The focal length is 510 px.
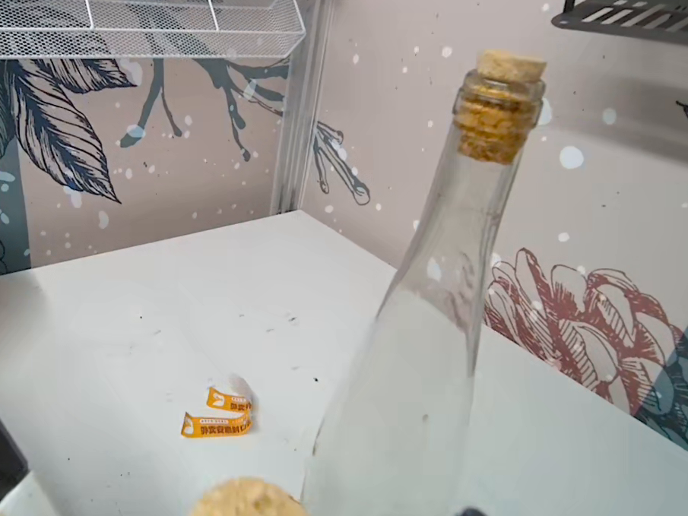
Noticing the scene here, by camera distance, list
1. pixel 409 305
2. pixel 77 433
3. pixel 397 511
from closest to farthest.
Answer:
pixel 409 305 < pixel 397 511 < pixel 77 433

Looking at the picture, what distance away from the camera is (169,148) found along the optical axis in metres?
0.74

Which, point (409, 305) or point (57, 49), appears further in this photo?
point (57, 49)

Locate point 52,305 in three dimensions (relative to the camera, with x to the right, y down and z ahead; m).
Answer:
(-0.335, 0.053, 0.529)

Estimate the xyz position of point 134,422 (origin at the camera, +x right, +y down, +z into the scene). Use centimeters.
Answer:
(-18.7, 13.9, 43.2)

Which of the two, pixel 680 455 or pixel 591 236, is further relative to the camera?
pixel 591 236

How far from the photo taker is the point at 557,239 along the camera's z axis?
676 mm

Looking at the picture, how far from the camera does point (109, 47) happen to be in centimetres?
54.7

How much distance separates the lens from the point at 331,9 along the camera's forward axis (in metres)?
0.81

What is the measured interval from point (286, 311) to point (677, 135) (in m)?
0.41

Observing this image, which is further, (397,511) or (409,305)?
(397,511)

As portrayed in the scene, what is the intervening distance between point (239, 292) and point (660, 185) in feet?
1.45

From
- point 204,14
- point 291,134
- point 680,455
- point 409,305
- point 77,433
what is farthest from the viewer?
point 291,134

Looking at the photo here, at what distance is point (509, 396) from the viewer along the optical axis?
1.974ft

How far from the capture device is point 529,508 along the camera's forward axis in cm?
48.1

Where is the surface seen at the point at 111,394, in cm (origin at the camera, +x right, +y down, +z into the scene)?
(-22.0, 12.2, 45.0)

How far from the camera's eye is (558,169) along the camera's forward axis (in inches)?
26.00

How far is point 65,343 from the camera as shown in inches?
19.11

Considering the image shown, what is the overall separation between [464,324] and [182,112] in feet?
2.00

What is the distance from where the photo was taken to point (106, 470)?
384mm

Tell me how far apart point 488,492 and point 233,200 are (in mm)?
566

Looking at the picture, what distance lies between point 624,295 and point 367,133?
14.68 inches

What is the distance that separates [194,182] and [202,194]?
0.093 feet
